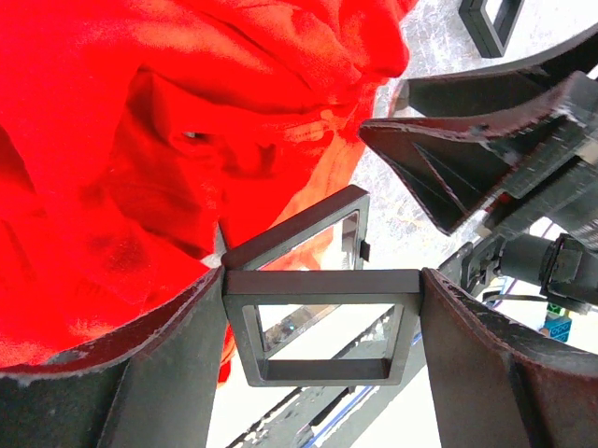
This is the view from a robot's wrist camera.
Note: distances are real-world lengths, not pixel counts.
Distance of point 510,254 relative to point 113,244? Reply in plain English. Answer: That's roughly 49 centimetres.
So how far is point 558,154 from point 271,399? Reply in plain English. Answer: About 25 centimetres, straight-line.
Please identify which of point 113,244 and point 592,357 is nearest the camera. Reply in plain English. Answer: Point 592,357 is closer to the camera.
